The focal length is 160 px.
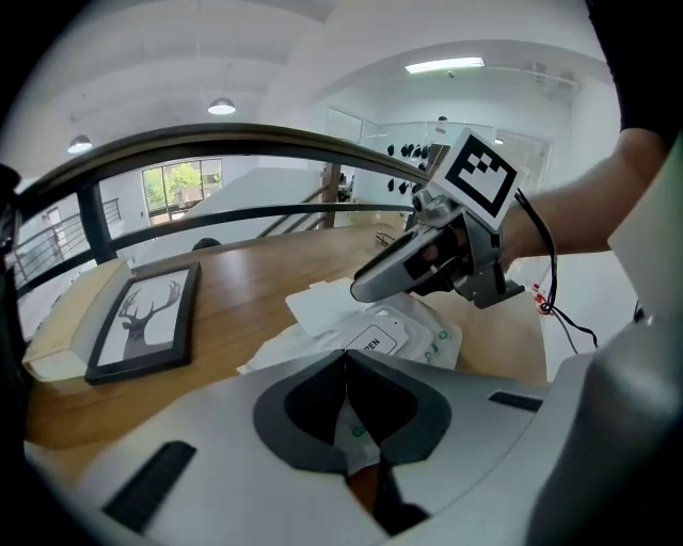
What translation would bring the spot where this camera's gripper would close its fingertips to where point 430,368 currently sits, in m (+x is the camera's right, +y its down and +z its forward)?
(0.036, -0.005, -0.042)

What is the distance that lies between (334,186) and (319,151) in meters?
1.738

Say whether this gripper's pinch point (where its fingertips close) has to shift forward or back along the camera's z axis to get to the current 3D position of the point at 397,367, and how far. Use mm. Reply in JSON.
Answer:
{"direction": "back", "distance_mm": 35}

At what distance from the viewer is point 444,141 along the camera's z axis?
207.2 cm

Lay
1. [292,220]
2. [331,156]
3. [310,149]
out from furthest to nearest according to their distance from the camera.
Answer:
[292,220] → [331,156] → [310,149]

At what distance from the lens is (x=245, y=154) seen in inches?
12.49

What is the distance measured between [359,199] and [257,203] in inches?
103.85

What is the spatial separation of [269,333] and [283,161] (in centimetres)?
413.7

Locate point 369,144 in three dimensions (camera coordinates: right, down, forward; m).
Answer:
(0.608, -2.928, 3.099)

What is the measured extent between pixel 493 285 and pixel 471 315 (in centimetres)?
11.5

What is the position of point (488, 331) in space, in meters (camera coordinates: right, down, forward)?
(0.219, 0.090, 0.186)

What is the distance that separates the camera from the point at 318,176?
6.325ft

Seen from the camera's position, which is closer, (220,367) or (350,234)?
(220,367)

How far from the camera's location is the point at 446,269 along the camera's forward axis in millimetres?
155

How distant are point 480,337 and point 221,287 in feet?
1.261

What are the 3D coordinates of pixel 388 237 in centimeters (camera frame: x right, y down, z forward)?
(13.7, -10.4, 46.7)

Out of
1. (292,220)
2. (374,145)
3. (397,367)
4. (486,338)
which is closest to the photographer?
(397,367)

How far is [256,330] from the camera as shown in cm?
16.1

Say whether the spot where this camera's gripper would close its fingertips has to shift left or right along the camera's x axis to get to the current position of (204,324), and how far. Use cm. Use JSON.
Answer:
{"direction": "left", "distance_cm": 17.2}

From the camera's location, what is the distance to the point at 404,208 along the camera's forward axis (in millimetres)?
869

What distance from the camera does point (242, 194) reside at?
1.480m

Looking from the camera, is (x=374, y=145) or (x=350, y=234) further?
(x=374, y=145)

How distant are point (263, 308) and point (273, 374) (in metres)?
0.141

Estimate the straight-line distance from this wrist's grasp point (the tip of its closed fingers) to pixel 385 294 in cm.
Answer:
7.1

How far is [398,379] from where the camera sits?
0.065 meters

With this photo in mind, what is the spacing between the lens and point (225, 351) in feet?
0.433

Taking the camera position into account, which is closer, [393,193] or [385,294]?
[385,294]
